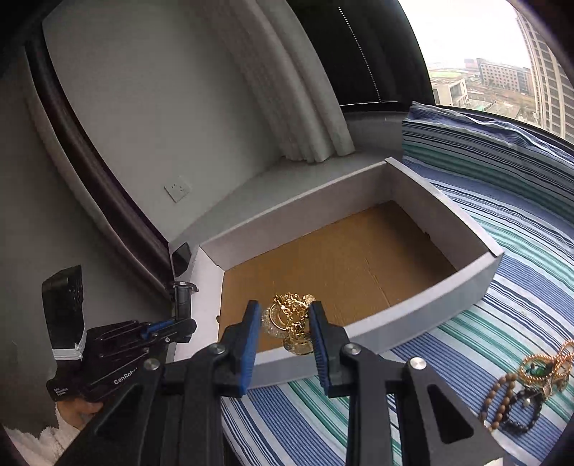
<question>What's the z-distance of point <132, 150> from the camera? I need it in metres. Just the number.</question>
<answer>0.64</answer>
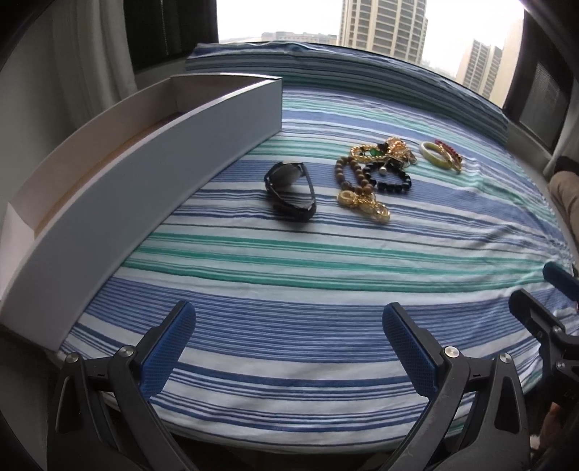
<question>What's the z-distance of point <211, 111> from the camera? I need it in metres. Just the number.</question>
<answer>0.21</answer>
